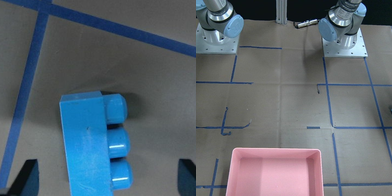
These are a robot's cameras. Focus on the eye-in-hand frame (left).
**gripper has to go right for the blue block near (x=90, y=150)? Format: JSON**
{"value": false}

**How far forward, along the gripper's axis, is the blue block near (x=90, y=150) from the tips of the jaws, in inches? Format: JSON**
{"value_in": 1.4}

